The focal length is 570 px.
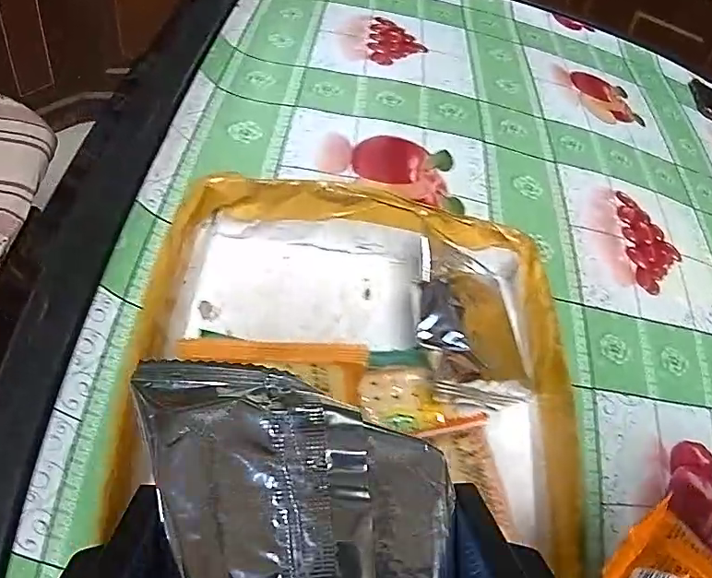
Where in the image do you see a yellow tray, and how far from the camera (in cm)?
[555,334], 27.0 cm

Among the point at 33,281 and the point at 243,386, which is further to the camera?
the point at 33,281

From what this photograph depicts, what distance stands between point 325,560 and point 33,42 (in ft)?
4.994

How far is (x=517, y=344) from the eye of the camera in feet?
0.924

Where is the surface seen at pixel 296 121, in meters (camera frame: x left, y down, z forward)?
(0.040, -0.119, 0.389)

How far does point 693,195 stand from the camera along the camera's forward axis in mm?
442

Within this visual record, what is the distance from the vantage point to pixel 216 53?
0.402m

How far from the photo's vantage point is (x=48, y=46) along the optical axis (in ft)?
4.031

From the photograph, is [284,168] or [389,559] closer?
[389,559]

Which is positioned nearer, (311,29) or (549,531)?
(549,531)

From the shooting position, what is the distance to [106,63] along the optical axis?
1.316 meters

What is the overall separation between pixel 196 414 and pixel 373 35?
0.456 metres

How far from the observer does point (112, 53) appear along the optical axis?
1296 mm

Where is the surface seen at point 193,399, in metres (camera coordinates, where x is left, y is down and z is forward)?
(0.034, 0.023, 0.115)

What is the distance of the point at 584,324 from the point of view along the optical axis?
32.6 cm

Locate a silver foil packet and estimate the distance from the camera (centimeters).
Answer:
(306,564), 9.4 centimeters

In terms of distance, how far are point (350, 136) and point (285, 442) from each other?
31.2 cm

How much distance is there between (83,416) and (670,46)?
1.606 metres

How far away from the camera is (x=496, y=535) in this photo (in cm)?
9.5
